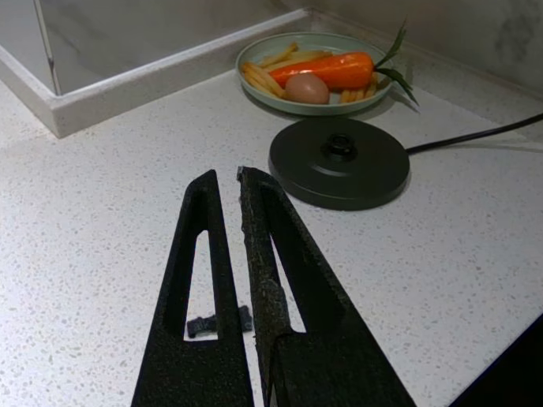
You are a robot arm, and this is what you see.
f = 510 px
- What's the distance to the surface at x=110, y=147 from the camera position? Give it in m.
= 0.540
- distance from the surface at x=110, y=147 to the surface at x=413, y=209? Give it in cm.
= 31.5
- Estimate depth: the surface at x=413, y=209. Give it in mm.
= 489
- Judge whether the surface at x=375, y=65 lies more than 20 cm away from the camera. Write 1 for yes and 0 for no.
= 1
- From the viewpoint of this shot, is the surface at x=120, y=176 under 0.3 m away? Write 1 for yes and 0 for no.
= 0
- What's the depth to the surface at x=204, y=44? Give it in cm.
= 64.8
